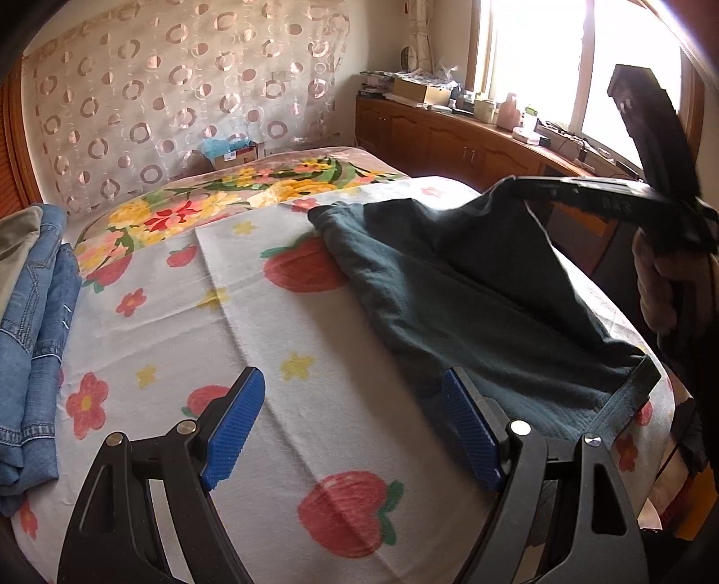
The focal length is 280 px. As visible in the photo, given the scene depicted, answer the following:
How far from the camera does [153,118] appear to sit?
1064 millimetres

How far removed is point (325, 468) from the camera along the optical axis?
0.407 ft

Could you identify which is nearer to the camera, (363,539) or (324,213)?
(363,539)

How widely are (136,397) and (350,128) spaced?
219.7cm

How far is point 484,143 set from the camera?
108.4 centimetres

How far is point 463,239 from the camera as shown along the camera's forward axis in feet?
0.696

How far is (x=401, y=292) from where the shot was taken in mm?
194

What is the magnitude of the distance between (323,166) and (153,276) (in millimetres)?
1018

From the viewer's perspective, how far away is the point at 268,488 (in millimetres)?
114

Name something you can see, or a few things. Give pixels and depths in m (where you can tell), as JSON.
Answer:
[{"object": "bed", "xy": [252, 342], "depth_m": 0.175}, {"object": "small cardboard box", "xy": [233, 154], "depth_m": 1.377}, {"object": "floral blanket", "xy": [233, 197], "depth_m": 0.848}, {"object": "pants", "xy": [629, 395]}]

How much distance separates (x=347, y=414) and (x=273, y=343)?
0.067 metres

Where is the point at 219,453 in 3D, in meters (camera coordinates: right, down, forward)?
(-0.039, 0.044, 0.067)

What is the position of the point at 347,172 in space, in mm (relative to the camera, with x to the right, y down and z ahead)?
(-20, -528, 1026)

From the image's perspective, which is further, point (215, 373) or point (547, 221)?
point (547, 221)

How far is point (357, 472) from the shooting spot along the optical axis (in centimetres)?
12.4

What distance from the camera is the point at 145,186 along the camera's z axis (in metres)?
1.310

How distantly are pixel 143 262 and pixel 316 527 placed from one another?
0.279 metres

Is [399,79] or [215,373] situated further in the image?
[399,79]
